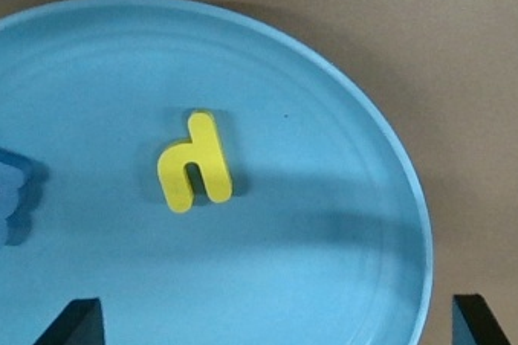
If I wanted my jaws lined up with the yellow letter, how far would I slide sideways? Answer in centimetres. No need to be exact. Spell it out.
three centimetres to the left
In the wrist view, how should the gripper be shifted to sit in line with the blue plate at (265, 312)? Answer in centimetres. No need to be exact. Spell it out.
one centimetre to the left and three centimetres down
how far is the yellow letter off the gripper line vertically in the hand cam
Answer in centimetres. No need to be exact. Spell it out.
three centimetres up
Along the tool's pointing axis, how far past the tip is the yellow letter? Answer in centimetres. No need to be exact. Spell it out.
five centimetres
